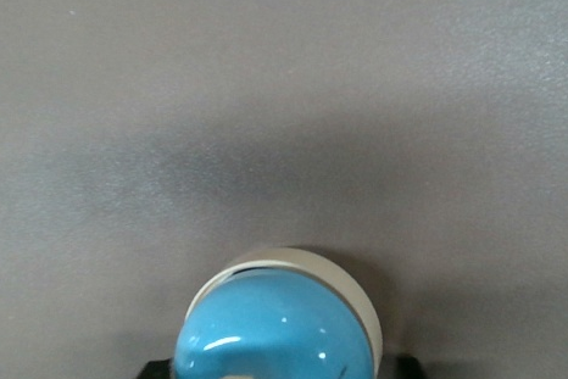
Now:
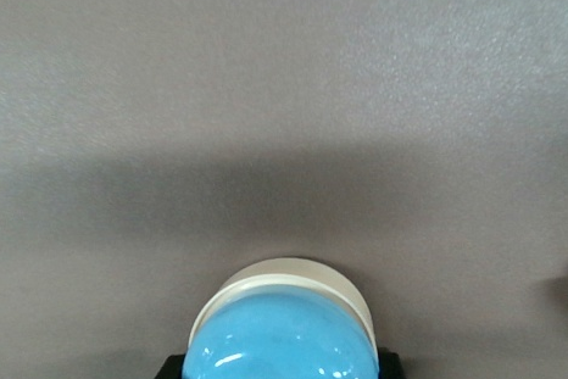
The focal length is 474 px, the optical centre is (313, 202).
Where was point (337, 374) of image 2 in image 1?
moved
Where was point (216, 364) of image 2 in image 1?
moved
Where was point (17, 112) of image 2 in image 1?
out of view
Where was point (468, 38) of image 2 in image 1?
out of view
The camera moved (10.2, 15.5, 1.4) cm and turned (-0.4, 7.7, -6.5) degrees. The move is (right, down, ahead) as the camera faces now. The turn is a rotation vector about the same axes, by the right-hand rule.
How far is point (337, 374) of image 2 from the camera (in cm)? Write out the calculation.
Same point in image 1: it moved, so can't triangulate
Estimated depth ≈ 12.4 cm
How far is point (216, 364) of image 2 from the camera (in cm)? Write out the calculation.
Same point in image 1: it moved, so can't triangulate
Estimated depth ≈ 12.5 cm
